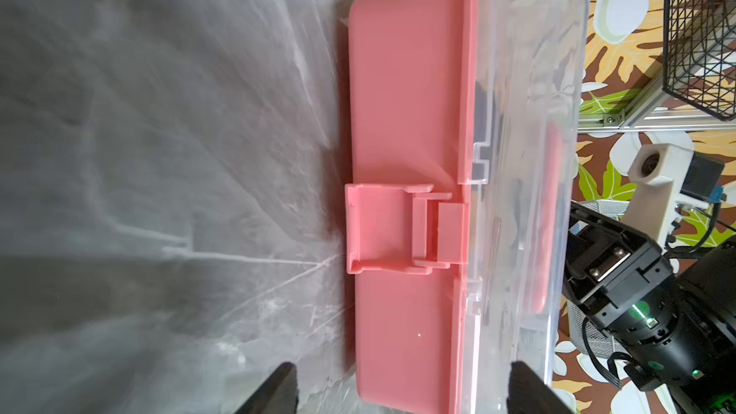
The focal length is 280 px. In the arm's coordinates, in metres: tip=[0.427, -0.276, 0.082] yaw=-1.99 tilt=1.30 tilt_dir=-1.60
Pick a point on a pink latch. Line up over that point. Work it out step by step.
Pink latch: pixel (384, 227)
Where the gripper would land: (232, 351)
Gap right in the image ≈ 0.066 m
Gap up in the image ≈ 0.039 m
Image right, in the arm's axes = (cos(yaw), sin(yaw)) = (cos(-1.99), sin(-1.99)) = (-0.407, -0.913)
Image up, in the arm's axes = (-sin(yaw), cos(yaw)) = (0.913, -0.407)
Move = gap right × image right + gap up × image up = 0.066 × (-0.407, -0.913) + 0.039 × (0.913, -0.407) = (0.009, -0.076) m
New position = tip + move = (0.427, -0.276) + (0.009, -0.076) = (0.436, -0.352) m
Length of the move = √(0.009² + (-0.076)²) = 0.077 m
Lined up already (within 0.02 m)? 0.077 ≥ 0.02, so no
